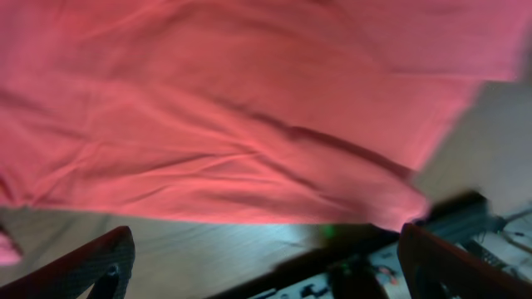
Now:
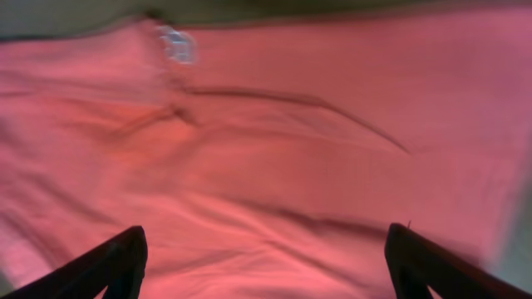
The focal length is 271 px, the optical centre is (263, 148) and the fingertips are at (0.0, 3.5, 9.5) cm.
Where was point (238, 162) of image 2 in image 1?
[220, 53]
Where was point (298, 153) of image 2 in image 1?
[286, 53]
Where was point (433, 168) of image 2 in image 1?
[400, 91]
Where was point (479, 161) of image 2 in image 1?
[436, 92]
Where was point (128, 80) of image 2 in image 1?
out of view
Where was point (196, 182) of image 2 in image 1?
[165, 70]
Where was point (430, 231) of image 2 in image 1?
[380, 147]
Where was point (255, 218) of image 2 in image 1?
[227, 119]
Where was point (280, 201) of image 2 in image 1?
[257, 102]
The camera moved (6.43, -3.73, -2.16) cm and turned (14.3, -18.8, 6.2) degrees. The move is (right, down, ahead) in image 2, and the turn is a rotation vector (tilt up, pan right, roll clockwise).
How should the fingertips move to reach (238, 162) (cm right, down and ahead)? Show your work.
In image 1: (220, 53)
Lens distortion: small
Corrected for the turn = (220, 53) rotated by (-14.3, 18.8, -6.2) degrees = (304, 125)
Parallax in x = 304 − 238 = 66 px
Pixels from centre = 304 − 263 = 41 px
Depth = (focal length × move right − pixels from centre × move ahead) / parallax = (271 × 6.43 − 41 × (-2.16)) / 66 = (1742.53 − (-88.56)) / 66 = 1831.09 / 66 = 27.7 cm
Right of the camera = (x − centre x) × depth / focal length = (238 − 263) × 27.7 / 271 = -2.6 cm
Down from the camera = (y − centre y) × depth / focal length = (162 − 148) × 27.7 / 271 = 1.4 cm
From the fingertips = (right, down, depth) − fingertips = (-2.6, 1.4, 27.7) − (0.0, 3.5, 9.5) = (-2.6, -2.1, 18.2) cm
Between the fingers? no
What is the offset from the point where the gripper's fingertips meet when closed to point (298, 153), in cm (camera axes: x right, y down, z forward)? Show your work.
In image 1: (286, 53)
Lens distortion: small
Corrected for the turn = (286, 53) rotated by (-14.3, 18.8, -6.2) degrees = (370, 113)
Parallax in x = 370 − 298 = 72 px
Pixels from centre = 370 − 263 = 107 px
Depth = (focal length × move right − pixels from centre × move ahead) / parallax = (271 × 6.43 − 107 × (-2.16)) / 72 = (1742.53 − (-231.12)) / 72 = 1973.65 / 72 = 27.4 cm
Right of the camera = (x − centre x) × depth / focal length = (298 − 263) × 27.4 / 271 = 3.5 cm
Down from the camera = (y − centre y) × depth / focal length = (153 − 148) × 27.4 / 271 = 0.5 cm
From the fingertips = (right, down, depth) − fingertips = (3.5, 0.5, 27.4) − (0.0, 3.5, 9.5) = (3.5, -3.0, 17.9) cm
Between the fingers? no
